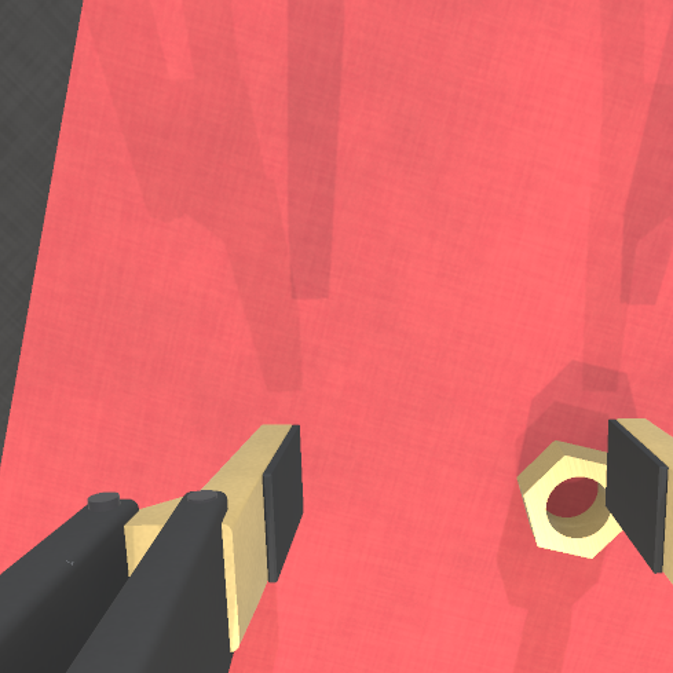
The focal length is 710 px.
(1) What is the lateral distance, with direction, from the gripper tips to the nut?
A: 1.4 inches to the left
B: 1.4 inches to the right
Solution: B
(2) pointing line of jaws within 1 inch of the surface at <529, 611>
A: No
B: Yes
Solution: A
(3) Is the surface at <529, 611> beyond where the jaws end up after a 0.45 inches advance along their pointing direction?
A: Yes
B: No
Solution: A
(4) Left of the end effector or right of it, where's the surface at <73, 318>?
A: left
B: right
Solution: A
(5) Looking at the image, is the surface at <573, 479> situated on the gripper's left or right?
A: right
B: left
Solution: A
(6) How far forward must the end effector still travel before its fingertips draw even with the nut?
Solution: 0.8 inches
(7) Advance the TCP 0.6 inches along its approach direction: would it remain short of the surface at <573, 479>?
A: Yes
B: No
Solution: A
